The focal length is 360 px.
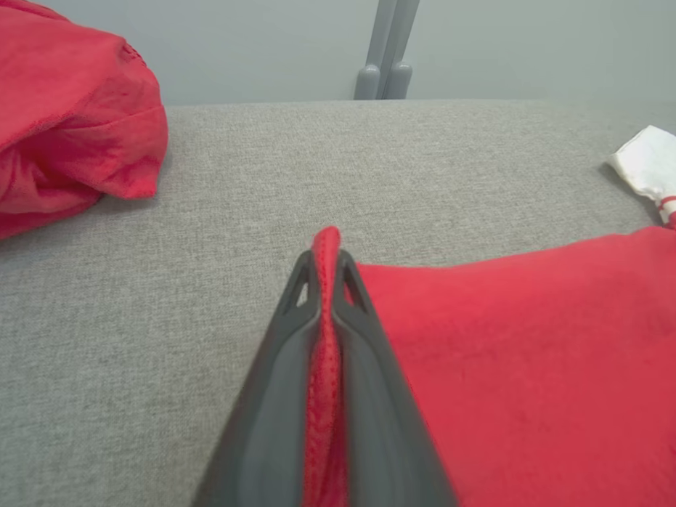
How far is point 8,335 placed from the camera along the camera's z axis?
0.404ft

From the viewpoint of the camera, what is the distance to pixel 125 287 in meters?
0.142

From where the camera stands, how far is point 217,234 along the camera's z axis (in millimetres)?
166

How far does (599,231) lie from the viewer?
0.207 metres

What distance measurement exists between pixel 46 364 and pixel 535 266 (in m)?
0.210

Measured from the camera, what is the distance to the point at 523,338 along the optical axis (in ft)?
0.501

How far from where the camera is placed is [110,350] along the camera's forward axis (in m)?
0.127

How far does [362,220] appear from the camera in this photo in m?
0.186

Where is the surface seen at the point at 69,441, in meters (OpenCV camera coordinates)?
(-0.087, 0.062, 0.108)

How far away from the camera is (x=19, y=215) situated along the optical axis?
13.4cm

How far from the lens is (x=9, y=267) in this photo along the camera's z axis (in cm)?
13.8

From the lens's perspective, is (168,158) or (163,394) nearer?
(163,394)

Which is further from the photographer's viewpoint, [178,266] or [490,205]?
[490,205]

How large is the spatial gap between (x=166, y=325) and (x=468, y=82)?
667 mm

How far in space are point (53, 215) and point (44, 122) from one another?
0.049 meters

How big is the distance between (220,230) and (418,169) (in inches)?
4.93

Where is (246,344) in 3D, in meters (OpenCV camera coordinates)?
(-0.036, 0.035, 0.137)

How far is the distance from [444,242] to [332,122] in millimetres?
117

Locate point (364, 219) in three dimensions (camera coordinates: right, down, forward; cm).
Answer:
(1.4, -1.8, 18.6)

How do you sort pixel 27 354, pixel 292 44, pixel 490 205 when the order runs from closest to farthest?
pixel 27 354, pixel 490 205, pixel 292 44

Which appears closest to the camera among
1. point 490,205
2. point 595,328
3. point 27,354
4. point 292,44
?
point 27,354

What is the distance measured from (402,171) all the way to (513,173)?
0.242ft

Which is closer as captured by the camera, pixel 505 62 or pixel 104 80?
pixel 104 80
